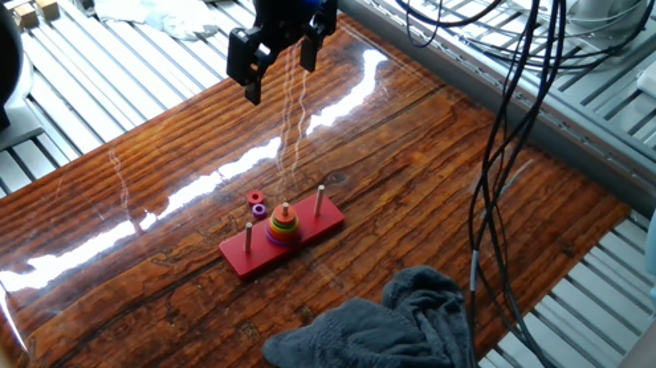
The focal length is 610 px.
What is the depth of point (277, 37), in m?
0.663
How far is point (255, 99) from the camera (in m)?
0.717
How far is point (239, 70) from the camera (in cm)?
66.4
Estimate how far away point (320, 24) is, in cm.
73.2
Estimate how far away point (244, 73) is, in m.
0.665
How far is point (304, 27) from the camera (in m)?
0.674
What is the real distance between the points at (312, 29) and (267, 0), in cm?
8.6
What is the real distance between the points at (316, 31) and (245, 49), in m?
0.103
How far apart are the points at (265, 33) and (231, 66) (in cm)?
5.4
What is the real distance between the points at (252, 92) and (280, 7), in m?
0.113
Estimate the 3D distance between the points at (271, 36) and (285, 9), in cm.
4.2
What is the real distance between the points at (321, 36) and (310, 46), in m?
0.020
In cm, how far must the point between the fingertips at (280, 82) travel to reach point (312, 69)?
4.5
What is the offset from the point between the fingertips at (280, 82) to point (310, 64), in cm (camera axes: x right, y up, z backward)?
3.8, 2.4, -0.7
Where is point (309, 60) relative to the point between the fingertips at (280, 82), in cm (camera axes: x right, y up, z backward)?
3.6, 2.8, -0.5
